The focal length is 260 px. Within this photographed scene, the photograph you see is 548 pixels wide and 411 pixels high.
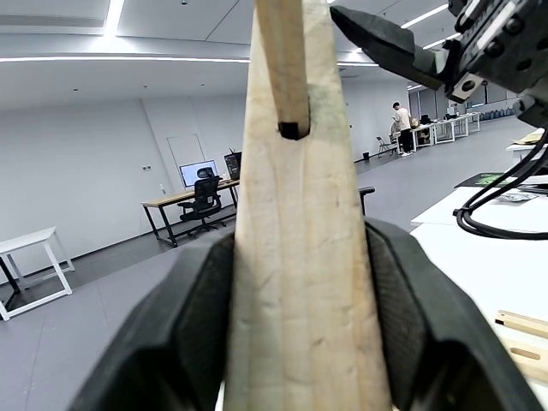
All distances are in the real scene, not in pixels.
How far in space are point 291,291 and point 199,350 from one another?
0.087ft

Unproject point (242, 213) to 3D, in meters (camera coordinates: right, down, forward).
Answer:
(-0.014, -0.002, 0.082)

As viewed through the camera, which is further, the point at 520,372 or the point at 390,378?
the point at 390,378

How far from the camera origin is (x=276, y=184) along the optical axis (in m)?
0.082

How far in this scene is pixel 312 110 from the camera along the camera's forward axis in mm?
93

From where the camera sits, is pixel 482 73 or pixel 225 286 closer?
pixel 225 286

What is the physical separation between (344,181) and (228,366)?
6.2 centimetres

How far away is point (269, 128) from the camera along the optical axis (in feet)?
0.296

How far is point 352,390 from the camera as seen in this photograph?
0.063 metres

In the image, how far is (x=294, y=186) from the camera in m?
0.081

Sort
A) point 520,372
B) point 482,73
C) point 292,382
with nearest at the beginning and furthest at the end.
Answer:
point 520,372
point 292,382
point 482,73

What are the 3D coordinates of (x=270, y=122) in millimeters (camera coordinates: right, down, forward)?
(-6, -34, 91)

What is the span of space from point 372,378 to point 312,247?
3.6 centimetres

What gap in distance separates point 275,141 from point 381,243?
48mm

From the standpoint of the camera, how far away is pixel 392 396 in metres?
0.063

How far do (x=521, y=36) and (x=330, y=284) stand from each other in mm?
158

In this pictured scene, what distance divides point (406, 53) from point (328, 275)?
16.1cm

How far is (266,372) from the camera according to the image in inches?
2.59

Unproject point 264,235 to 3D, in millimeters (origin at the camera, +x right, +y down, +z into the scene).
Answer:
(-7, 5, 78)

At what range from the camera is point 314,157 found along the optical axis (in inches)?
3.32

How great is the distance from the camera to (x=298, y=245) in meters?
0.075

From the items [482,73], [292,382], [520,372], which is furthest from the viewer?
[482,73]
